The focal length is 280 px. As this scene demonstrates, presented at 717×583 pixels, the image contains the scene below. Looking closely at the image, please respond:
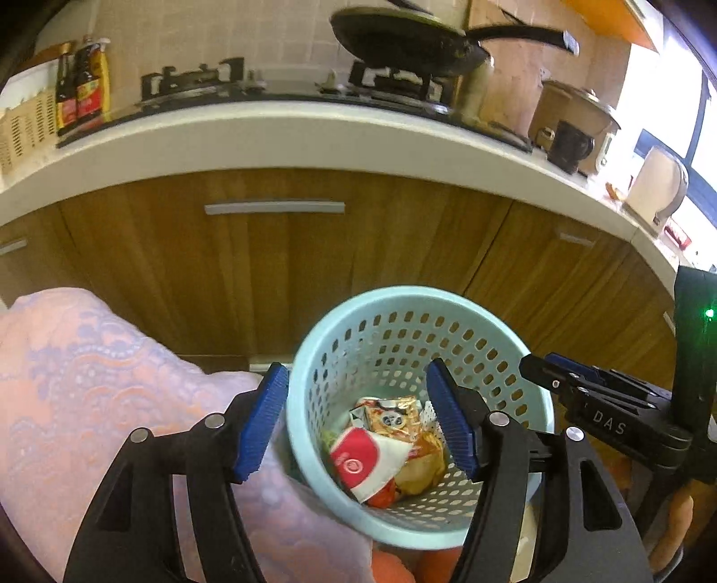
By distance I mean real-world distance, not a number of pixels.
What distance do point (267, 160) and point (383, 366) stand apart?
1.009 feet

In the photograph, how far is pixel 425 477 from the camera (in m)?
0.330

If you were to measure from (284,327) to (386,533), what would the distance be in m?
0.331

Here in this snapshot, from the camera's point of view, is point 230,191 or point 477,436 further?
point 230,191

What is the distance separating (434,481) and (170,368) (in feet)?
1.210

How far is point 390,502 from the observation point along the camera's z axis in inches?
11.81

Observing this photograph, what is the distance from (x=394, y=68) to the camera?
1.235 feet

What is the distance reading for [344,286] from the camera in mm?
374

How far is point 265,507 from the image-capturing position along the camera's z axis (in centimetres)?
10.2

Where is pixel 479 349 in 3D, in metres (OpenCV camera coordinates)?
(0.153, 0.066, 0.320)

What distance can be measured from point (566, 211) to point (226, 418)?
0.456 meters

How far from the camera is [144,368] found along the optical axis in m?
0.132

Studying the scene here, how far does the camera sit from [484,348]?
31.4 centimetres

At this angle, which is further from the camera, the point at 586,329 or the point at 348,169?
the point at 586,329

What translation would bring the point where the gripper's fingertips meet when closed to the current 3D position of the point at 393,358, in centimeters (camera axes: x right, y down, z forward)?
(5.0, 5.1, 25.0)

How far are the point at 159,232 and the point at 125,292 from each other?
13.6 centimetres

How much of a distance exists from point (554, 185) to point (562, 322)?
0.534 meters

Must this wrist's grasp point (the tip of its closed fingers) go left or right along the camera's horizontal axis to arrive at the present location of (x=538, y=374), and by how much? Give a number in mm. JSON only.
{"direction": "right", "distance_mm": 127}

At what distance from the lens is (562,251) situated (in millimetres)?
403

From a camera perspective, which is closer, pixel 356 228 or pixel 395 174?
pixel 395 174

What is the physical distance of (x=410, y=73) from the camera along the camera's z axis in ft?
1.244

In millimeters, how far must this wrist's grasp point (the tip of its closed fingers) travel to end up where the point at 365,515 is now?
119

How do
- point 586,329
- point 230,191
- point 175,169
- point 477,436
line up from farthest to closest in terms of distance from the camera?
point 586,329 → point 230,191 → point 175,169 → point 477,436

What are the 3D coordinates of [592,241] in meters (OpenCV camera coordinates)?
(0.468, -0.113, 0.393)

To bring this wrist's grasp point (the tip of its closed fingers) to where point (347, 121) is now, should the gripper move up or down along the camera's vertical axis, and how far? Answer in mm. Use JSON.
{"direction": "up", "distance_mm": 183}

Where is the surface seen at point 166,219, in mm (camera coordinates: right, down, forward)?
(-207, -85, 236)

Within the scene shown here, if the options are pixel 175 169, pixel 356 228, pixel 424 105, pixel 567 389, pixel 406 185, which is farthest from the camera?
pixel 424 105
